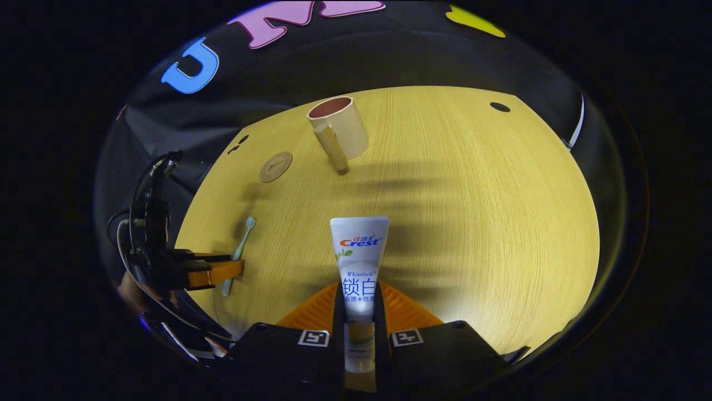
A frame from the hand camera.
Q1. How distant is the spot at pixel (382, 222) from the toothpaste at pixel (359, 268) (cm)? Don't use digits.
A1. Four centimetres.

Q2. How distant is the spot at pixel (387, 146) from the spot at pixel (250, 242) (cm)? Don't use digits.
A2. Thirty-one centimetres.

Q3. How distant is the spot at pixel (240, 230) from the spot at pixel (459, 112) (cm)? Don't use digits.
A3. Fifty-three centimetres.

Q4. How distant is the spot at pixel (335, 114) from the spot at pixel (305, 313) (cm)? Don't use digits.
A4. Twenty-five centimetres.

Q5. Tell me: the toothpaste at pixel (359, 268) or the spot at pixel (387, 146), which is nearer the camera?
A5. The toothpaste at pixel (359, 268).

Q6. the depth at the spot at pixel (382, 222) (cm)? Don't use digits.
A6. Twelve centimetres.

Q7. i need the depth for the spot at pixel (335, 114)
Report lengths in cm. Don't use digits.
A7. Twenty-two centimetres.

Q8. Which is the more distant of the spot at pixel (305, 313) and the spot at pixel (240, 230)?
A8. The spot at pixel (240, 230).

